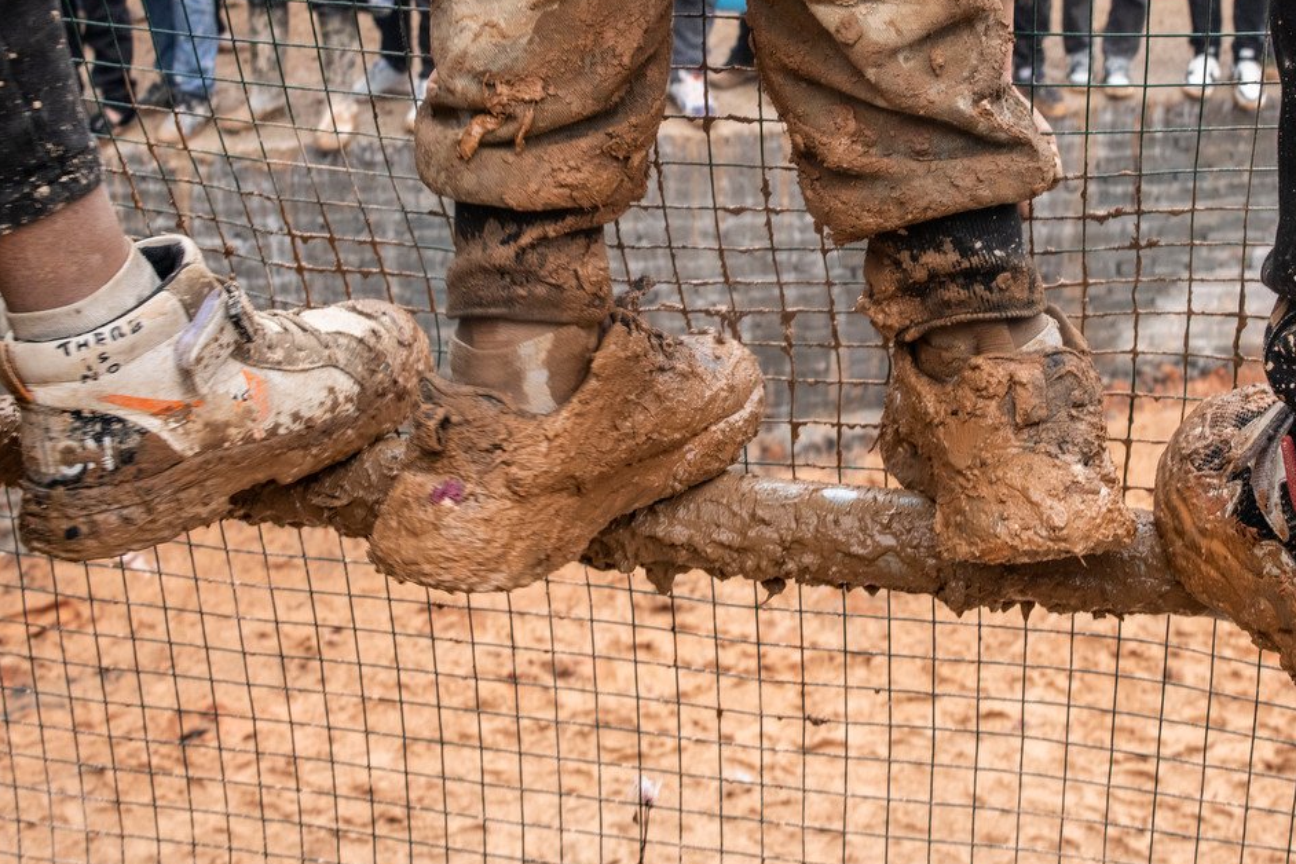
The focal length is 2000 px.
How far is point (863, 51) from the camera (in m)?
1.129
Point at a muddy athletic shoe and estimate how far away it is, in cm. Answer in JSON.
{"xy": [197, 403], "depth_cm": 123.4}
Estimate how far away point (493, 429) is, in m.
1.202
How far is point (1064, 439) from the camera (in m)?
1.200
